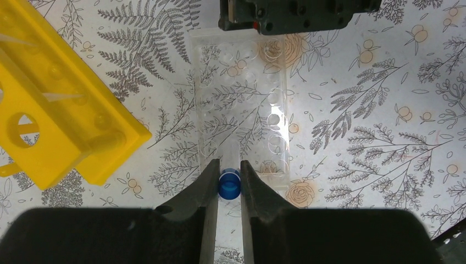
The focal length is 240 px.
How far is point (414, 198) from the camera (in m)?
0.22
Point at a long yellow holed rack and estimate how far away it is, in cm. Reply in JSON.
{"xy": [102, 147], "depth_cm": 18.7}
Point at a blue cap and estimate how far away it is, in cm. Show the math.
Position in the image: (228, 182)
Opposite edges: (229, 169), (229, 199)
Size in the image = 199 - 169 = 30 px
True size ≈ 1.7 cm
Distance from the camera = focal length × true size / size in the image = 240 × 1.7 / 30 = 13.6 cm
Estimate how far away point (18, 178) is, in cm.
25.0
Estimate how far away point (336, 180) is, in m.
0.22
